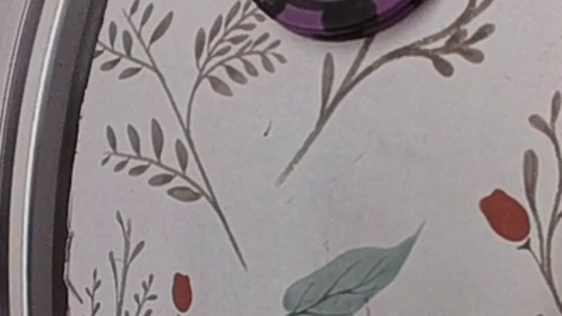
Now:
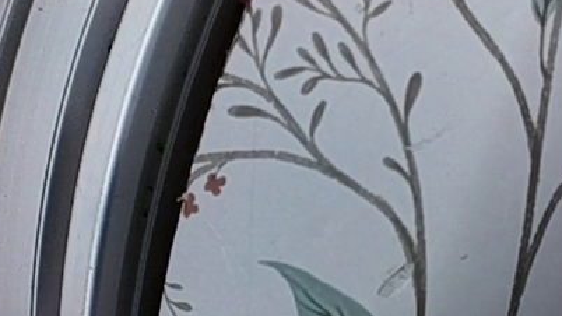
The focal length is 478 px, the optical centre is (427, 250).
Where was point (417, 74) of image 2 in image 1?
out of view
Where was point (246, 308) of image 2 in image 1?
out of view
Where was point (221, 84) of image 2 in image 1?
out of view
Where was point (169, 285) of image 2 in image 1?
out of view
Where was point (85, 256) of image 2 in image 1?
out of view
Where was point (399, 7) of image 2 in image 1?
out of view
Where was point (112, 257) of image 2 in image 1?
out of view
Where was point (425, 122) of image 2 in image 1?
out of view
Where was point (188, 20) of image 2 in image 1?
out of view
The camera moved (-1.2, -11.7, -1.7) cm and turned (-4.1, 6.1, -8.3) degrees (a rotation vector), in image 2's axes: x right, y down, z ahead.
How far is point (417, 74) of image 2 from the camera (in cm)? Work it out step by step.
In image 1: out of view, so can't triangulate
Depth ≈ 7.8 cm
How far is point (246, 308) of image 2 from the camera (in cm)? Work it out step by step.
In image 1: out of view, so can't triangulate
Depth ≈ 8.6 cm
